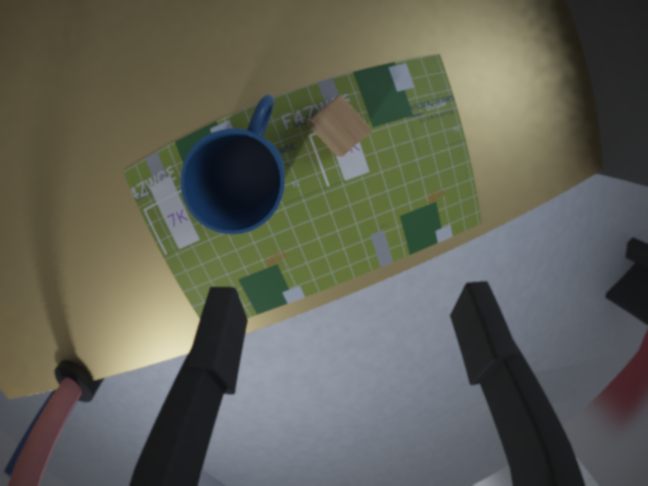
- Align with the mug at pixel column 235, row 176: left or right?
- Left
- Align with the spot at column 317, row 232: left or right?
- Left
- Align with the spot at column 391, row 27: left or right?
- Right
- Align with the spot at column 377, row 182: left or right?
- Right
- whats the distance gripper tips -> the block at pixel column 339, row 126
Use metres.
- About 0.199 metres
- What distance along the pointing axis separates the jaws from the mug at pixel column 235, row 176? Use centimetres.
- About 19.5 centimetres
